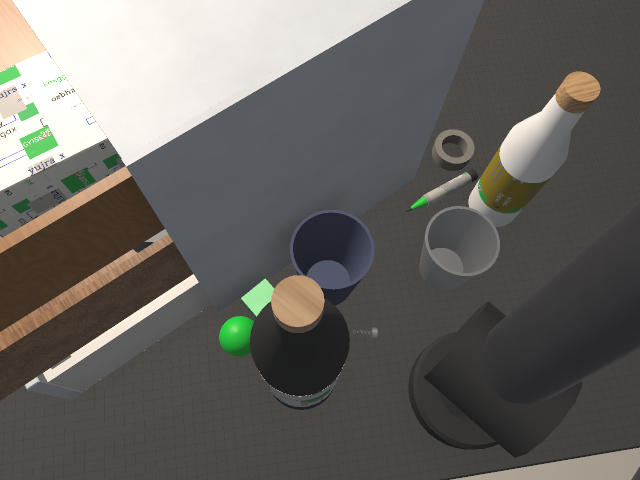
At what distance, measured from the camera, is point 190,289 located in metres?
0.532

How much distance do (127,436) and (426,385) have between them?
0.310m

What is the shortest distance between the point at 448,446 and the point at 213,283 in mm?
294

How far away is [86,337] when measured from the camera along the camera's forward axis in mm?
469

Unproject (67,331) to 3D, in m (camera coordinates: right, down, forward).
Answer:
(-0.202, 0.073, 0.437)

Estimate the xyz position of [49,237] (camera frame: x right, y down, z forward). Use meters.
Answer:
(-0.160, -0.001, 0.324)

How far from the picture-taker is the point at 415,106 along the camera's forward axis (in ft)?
1.615

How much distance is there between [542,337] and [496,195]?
0.847 ft

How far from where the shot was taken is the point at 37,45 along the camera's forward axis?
458 mm

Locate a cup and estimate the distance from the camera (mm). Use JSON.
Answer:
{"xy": [457, 247], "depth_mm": 628}

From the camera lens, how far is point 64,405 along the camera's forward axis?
1.872 feet

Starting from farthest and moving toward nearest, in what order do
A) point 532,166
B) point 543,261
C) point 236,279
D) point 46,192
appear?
point 543,261
point 236,279
point 532,166
point 46,192

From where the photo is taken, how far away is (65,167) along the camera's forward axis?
35.7 cm

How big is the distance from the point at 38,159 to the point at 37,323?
0.419 ft

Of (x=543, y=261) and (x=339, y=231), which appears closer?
(x=339, y=231)

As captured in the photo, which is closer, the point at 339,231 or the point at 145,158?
the point at 145,158

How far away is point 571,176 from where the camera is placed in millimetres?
684

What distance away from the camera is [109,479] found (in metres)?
0.546
